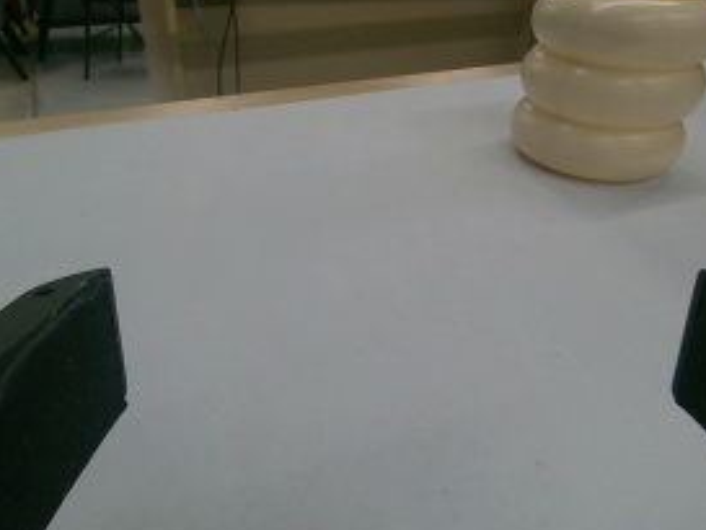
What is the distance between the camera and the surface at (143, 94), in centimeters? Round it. 269 cm
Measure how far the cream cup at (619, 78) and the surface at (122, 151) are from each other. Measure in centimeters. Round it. 30 cm
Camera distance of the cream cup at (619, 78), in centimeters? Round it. 31 cm
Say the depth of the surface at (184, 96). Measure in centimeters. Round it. 157 cm
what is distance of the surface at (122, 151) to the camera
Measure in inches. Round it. 14 in
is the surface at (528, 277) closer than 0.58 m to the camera Yes
